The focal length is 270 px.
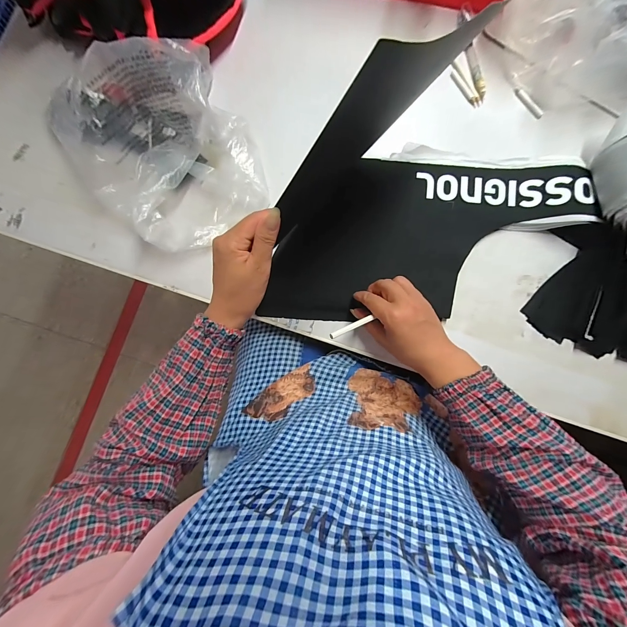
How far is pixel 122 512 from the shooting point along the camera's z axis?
23.5 cm

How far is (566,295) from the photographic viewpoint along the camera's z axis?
39.4 centimetres

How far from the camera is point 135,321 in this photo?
1198mm

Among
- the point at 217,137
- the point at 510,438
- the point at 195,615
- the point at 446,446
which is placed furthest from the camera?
the point at 217,137

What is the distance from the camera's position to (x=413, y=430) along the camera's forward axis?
34.6 cm

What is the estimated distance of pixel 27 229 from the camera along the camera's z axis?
44.0 centimetres

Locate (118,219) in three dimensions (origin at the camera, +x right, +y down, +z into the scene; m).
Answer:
(-0.302, -0.145, 0.425)

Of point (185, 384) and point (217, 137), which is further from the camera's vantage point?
point (217, 137)

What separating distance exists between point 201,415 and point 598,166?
2.002ft

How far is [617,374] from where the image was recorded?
0.390 m

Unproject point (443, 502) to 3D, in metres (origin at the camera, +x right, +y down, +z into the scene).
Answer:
(0.104, 0.151, 0.219)

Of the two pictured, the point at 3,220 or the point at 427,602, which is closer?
the point at 427,602

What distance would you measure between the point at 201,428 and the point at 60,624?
16.6 centimetres

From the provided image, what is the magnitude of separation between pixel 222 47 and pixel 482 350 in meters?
0.660

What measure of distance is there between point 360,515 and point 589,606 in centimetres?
16.5

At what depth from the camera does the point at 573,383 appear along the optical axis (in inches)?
15.61

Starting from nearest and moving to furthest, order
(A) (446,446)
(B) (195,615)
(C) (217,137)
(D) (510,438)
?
(B) (195,615) → (D) (510,438) → (A) (446,446) → (C) (217,137)

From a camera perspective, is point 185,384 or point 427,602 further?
point 185,384

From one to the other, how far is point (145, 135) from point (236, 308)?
366 millimetres

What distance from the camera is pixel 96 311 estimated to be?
4.112 feet

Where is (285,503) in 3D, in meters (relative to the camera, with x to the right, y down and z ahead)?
(-0.020, 0.138, 0.200)

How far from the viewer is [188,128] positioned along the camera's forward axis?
0.398m

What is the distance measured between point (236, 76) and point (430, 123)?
33.7 centimetres
